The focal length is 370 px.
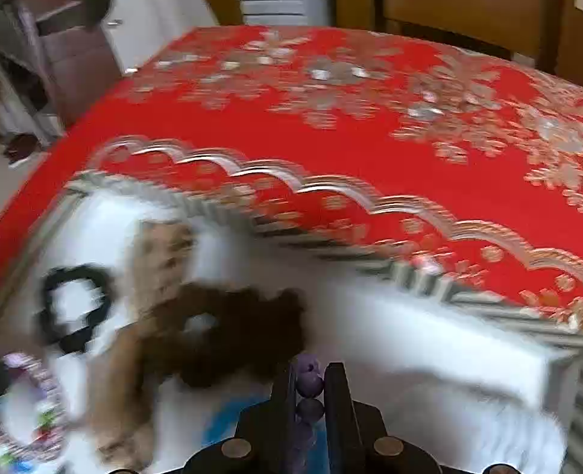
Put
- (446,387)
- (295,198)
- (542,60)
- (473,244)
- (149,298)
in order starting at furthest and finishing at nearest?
1. (542,60)
2. (295,198)
3. (473,244)
4. (149,298)
5. (446,387)

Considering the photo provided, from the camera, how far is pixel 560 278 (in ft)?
0.589

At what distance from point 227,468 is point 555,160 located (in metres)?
0.299

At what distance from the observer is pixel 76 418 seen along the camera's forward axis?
167mm

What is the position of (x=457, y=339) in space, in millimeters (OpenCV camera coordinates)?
(82, 49, 164)

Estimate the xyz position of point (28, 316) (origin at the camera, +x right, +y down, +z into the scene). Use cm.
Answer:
(-18.6, 5.0, 21.1)

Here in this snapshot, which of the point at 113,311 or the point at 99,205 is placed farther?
the point at 99,205

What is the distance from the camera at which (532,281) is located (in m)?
0.182

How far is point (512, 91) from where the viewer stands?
0.954 feet

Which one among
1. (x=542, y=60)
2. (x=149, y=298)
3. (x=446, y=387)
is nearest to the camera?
(x=446, y=387)

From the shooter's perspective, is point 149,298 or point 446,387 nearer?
point 446,387

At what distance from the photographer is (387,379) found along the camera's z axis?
16.1cm

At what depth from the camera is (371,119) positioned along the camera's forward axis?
27.8cm

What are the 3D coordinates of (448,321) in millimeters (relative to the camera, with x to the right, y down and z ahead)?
(77, 40, 167)

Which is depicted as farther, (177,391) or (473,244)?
(473,244)

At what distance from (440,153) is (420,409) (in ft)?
0.617

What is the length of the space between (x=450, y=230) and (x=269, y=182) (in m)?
0.121

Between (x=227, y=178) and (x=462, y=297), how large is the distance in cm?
17.5

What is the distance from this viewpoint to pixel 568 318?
165 mm

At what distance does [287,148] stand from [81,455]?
242 millimetres

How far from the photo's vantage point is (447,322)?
0.167m

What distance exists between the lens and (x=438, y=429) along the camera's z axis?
0.109 metres
